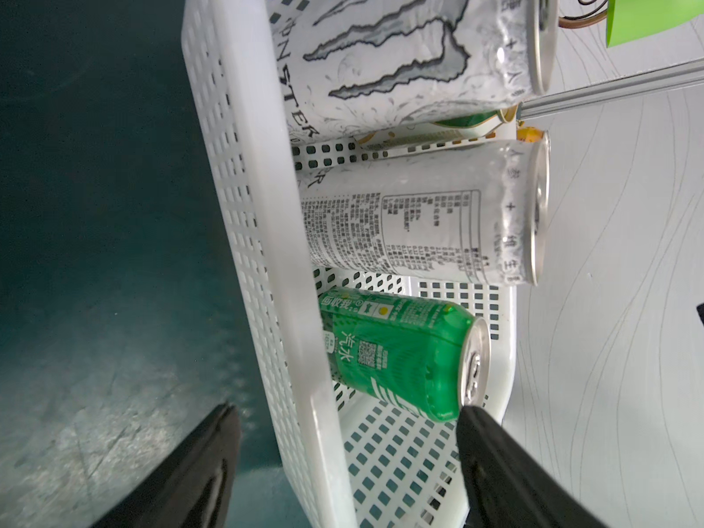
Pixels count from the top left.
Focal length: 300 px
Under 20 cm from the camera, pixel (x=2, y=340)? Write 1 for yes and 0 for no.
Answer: 1
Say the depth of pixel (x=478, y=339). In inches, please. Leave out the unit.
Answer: 6.7
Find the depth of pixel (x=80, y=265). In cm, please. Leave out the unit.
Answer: 12.3
